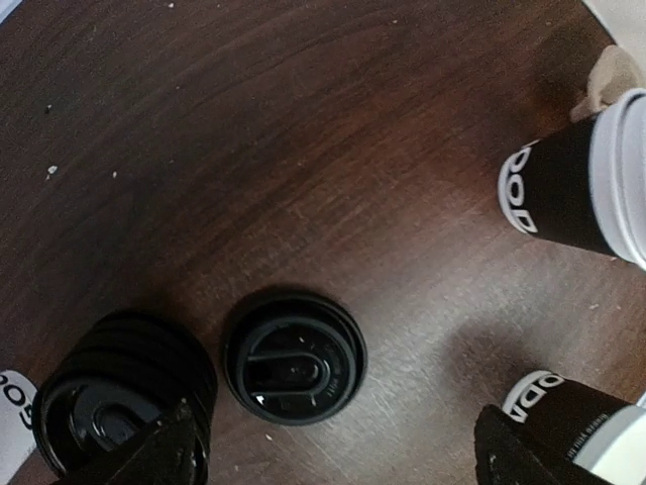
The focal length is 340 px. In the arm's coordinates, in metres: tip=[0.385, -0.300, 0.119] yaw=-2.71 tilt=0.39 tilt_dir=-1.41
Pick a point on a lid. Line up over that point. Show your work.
Lid: pixel (295, 353)
Spot straight below the gripper: (317, 337)
Error right in the image: about -0.013 m
Error up in the image: about -0.008 m
Image right, in the arm's axes = (cos(yaw), sin(yaw)) = (cos(-2.71), sin(-2.71)) = (-0.908, -0.418)
Image up, in the arm's axes = (-sin(yaw), cos(yaw)) = (0.418, -0.908)
Move = error right * image right + error up * image up = -0.013 * (-0.908, -0.418) + (-0.008) * (0.418, -0.908) = (0.008, 0.013) m
Target = tip + move = (0.385, -0.300) + (0.008, 0.013) = (0.393, -0.287) m
Length of the move = sqrt(0.008^2 + 0.013^2) = 0.015 m
Lined up already (within 0.02 m)? 0.015 < 0.02, so yes
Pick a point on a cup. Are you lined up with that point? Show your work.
Cup: pixel (572, 187)
Spot straight below the gripper: (317, 337)
Error right in the image: about 0.117 m
Error up in the image: about 0.083 m
Image right, in the arm's axes = (cos(yaw), sin(yaw)) = (cos(-2.71), sin(-2.71)) = (-0.908, -0.418)
Image up, in the arm's axes = (-sin(yaw), cos(yaw)) = (0.418, -0.908)
Move = error right * image right + error up * image up = 0.117 * (-0.908, -0.418) + 0.083 * (0.418, -0.908) = (-0.072, -0.124) m
Target = tip + move = (0.385, -0.300) + (-0.072, -0.124) = (0.313, -0.424) m
Length of the move = sqrt((-0.072)^2 + (-0.124)^2) = 0.143 m
Lined up (within 0.02 m)? 0.143 >= 0.02, so no
